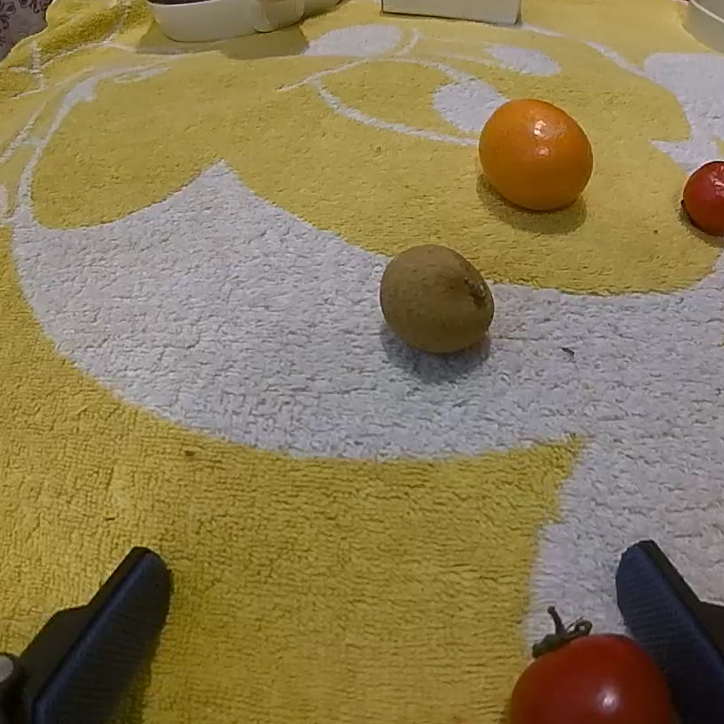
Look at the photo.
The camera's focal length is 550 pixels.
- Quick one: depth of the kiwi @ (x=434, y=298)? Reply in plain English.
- Looks like 12.7 cm.
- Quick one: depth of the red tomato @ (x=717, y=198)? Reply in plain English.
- Looks like 16.1 cm.
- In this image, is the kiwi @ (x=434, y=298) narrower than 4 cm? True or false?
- True
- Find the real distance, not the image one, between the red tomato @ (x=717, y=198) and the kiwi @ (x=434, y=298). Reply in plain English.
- It comes to 12.0 cm.
